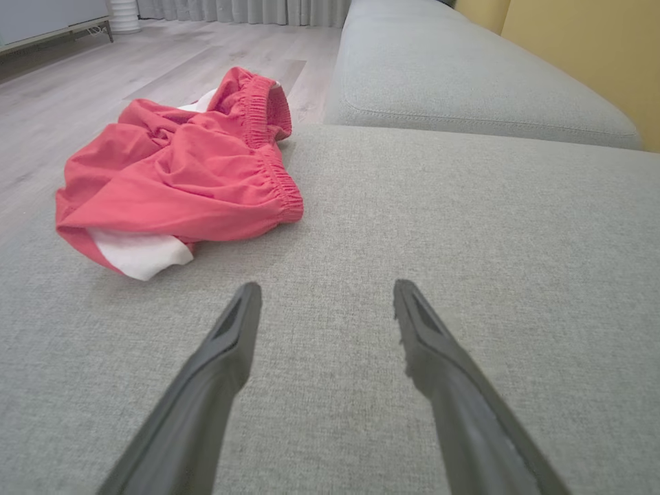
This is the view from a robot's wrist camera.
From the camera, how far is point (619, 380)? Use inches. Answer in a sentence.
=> In this image, the depth of point (619, 380) is roughly 6.3 inches.
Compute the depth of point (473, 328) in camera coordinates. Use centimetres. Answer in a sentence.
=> In this image, the depth of point (473, 328) is roughly 17.9 centimetres.
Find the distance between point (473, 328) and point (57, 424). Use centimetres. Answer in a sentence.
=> Going straight from point (473, 328) to point (57, 424) covers 20.7 centimetres.
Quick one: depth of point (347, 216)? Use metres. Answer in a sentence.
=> From where the picture was taken, point (347, 216) is about 0.247 metres away.
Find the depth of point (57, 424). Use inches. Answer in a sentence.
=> The depth of point (57, 424) is 5.6 inches.
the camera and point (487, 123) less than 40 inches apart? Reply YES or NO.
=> YES
